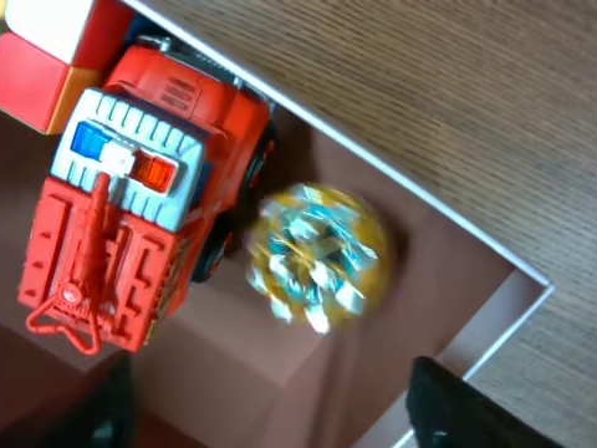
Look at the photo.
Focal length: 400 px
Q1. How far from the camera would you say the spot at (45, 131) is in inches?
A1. 5.0 in

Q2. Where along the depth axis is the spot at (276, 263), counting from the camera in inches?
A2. 6.5 in

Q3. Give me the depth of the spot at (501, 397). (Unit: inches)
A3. 8.1 in

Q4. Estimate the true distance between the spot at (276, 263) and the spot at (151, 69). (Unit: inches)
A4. 3.4 in

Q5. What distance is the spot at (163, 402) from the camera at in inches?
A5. 8.7 in

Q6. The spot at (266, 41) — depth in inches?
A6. 6.4 in

